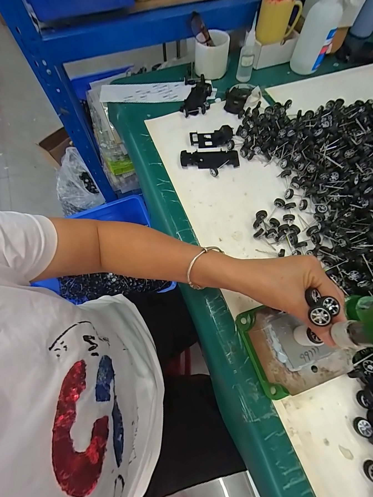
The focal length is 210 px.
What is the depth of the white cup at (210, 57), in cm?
56.2
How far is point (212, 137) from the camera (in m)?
0.479
